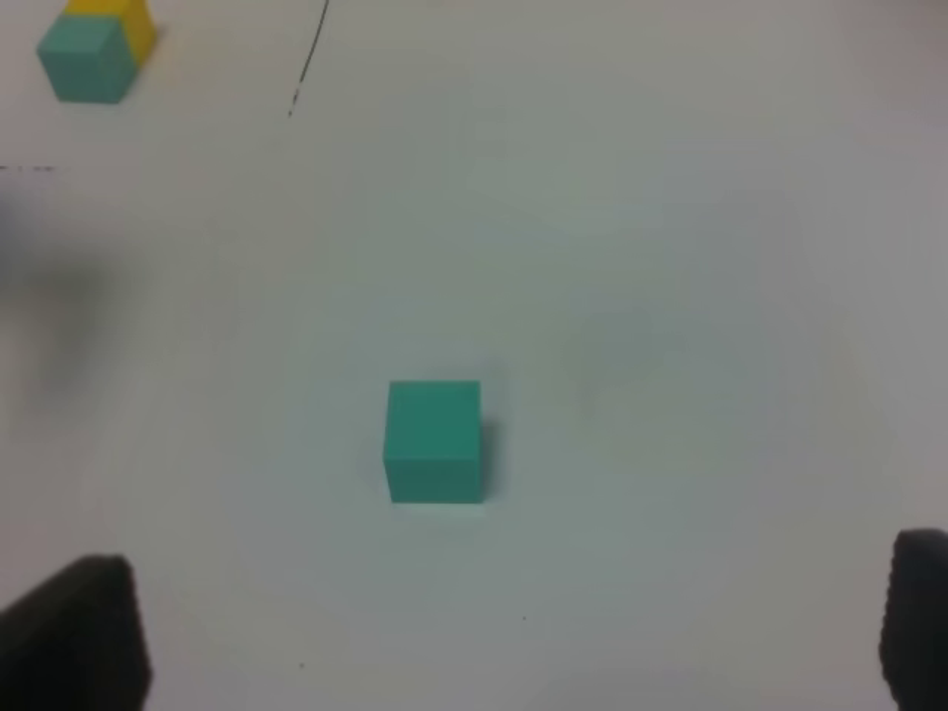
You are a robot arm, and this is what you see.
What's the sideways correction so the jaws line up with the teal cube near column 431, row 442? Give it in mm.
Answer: Should be 14 mm to the left.
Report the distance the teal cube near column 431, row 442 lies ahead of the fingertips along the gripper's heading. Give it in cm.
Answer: 23.5 cm or so.
